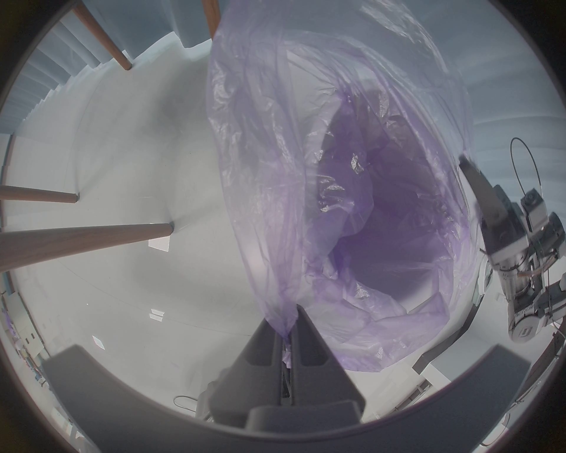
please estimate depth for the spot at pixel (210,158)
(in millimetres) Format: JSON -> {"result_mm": 284}
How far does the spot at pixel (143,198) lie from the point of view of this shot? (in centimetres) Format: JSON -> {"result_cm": 26.4}
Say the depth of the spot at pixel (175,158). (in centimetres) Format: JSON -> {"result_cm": 26.9}
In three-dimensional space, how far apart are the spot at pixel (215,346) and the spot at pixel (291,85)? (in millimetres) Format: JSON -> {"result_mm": 703}
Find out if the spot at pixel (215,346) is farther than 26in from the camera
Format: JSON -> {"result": false}
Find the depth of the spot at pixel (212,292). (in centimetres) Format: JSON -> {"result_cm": 31.8}
